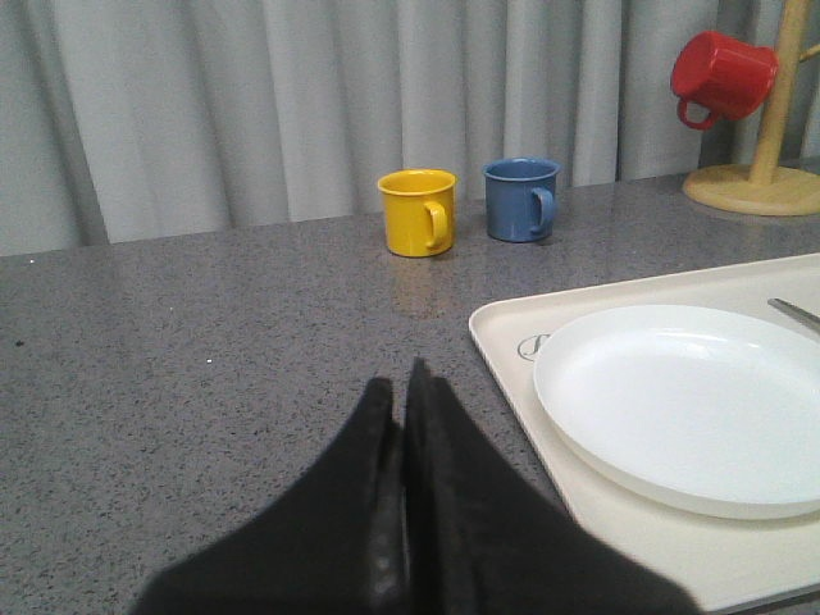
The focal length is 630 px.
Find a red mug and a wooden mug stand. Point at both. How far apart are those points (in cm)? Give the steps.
Red mug: at (721, 73), depth ≈ 61.3 cm
Wooden mug stand: at (761, 188), depth ≈ 69.6 cm
Offset in the image plane ≈ 13.1 cm
Depth offset = 69.6 - 61.3 = 8.3 cm
Distance = √(offset in the image plane² + depth offset²) = √(13.1² + 8.3²) = 15.5 cm
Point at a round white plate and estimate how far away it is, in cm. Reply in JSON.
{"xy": [689, 404], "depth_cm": 37.9}
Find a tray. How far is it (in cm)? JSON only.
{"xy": [733, 564], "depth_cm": 28.0}
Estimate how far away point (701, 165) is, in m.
0.818
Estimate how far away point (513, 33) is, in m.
0.696
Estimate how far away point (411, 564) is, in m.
0.092
